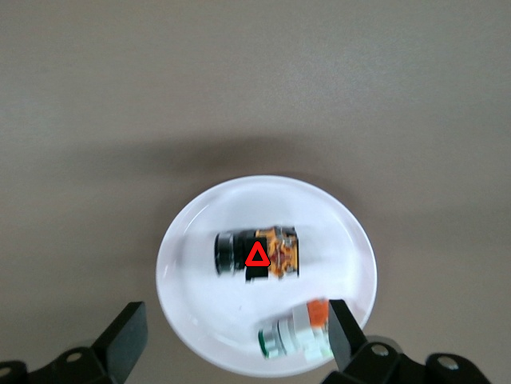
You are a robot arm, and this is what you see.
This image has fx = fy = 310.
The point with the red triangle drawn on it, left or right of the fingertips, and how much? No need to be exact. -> right: 0.01 m
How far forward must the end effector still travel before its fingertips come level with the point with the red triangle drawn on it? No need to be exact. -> 0.08 m
